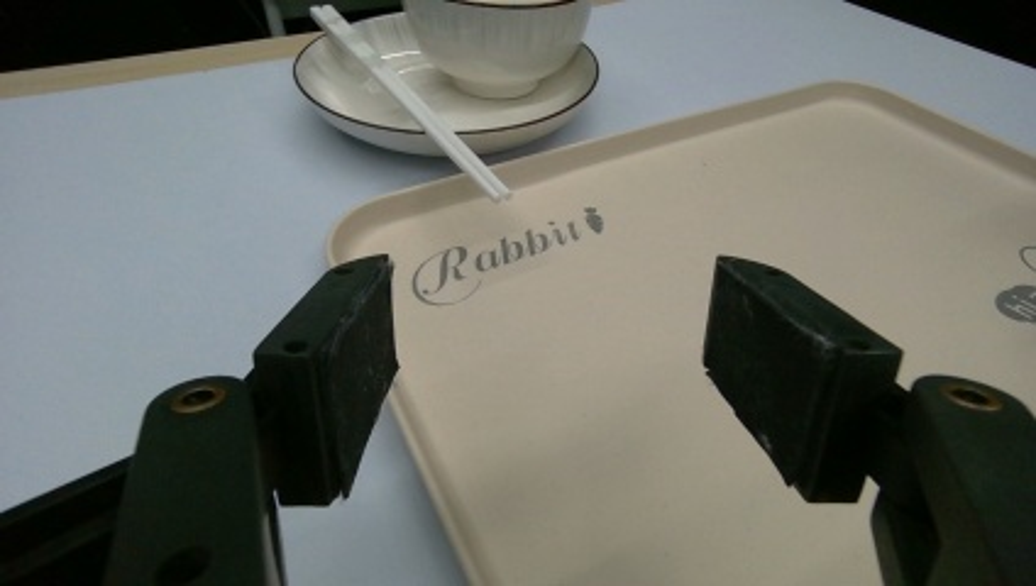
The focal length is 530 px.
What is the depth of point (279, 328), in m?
0.08
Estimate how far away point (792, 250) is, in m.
0.26
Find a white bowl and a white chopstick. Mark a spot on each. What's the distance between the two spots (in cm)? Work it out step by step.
White bowl: at (497, 42), depth ~ 28.5 cm
White chopstick: at (350, 40), depth ~ 32.0 cm
Offset across the image ~ 9.2 cm
Depth offset = 32.0 - 28.5 = 3.5 cm
Total distance = sqrt(offset across the image**2 + depth offset**2) = sqrt(9.2**2 + 3.5**2) = 9.8 cm
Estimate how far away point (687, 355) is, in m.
0.21
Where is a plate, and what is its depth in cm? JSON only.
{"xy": [348, 96], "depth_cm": 32.8}
